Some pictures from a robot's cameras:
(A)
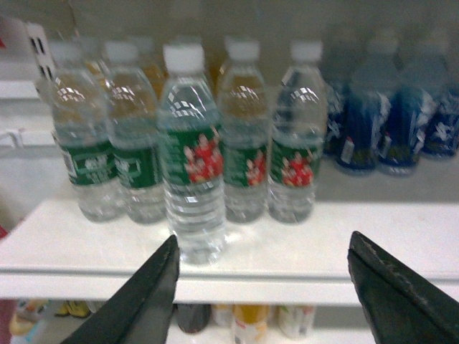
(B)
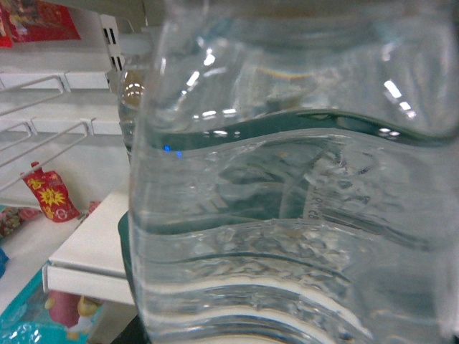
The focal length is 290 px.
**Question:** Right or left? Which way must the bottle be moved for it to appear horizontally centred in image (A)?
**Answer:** Left

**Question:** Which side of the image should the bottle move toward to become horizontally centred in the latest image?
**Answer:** Right

